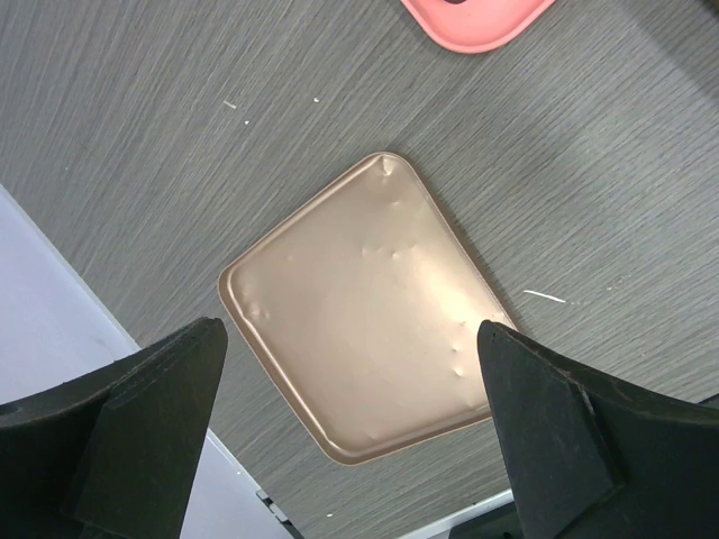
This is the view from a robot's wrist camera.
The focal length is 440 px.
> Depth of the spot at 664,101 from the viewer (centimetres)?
About 21.5 cm from the camera.
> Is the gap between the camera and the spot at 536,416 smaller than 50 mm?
no
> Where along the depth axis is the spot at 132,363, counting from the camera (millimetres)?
The spot at 132,363 sits about 99 mm away.
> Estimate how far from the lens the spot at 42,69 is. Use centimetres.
Close to 36.0 cm.
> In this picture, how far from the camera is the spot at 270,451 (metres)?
Estimated at 0.393 m.
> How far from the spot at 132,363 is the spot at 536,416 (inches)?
Roughly 3.7 in.
